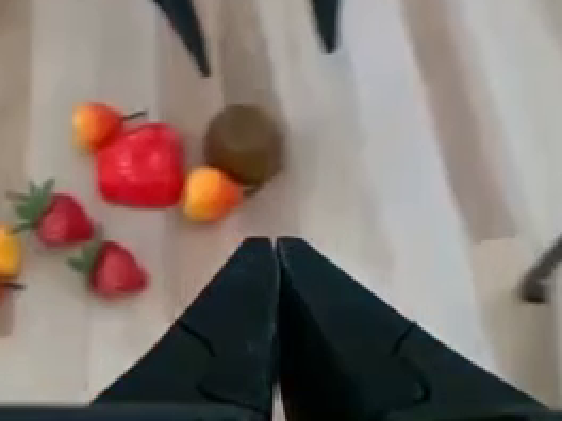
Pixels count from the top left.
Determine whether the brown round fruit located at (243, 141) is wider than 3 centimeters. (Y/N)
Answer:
Y.
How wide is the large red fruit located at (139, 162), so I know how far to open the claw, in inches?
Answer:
2.1 inches wide.
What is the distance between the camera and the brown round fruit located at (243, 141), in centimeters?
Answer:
Close to 41.3 centimeters.
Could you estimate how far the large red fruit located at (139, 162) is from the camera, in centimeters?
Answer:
41.9 centimeters.
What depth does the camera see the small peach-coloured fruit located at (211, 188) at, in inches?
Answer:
The camera is 15.8 inches from the small peach-coloured fruit located at (211, 188).
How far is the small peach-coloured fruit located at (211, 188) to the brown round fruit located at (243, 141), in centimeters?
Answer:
It comes to 3.5 centimeters.
